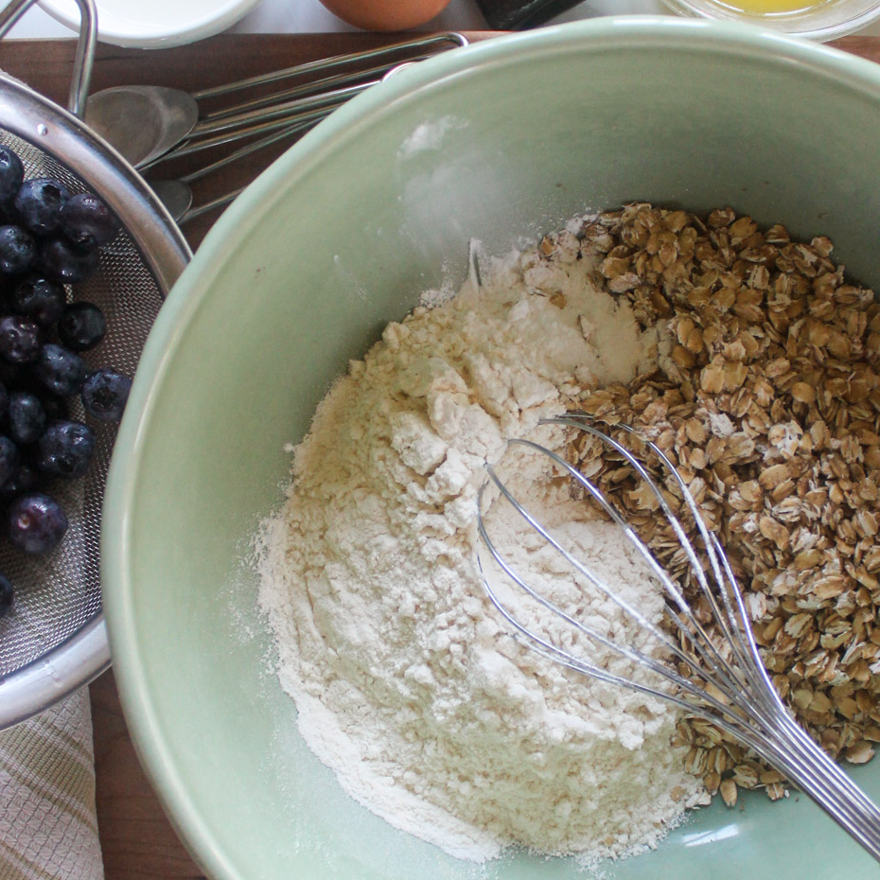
Query: Range to the spot at pixel column 540, row 592? Tell me briefly.
Result: It's roughly 40.5 centimeters from the lens.
Query: Range to the metal measuring spoon @ column 141, row 119? Tell me briefly.
Result: It's roughly 43.1 centimeters from the lens.
Query: Range to the spot at pixel column 467, row 793? Tell me briefly.
Result: It's roughly 40.1 centimeters from the lens.
Query: Range to the spot at pixel column 679, row 103? Tell me briefly.
Result: It's roughly 38.1 centimeters from the lens.
Query: Range to the spot at pixel column 559, row 699? Tell me briefly.
Result: It's roughly 39.6 centimeters from the lens.
Query: How far from the spot at pixel column 679, row 103 is the spot at pixel column 559, row 699? Tell me briefly.
Result: About 18.1 centimeters.
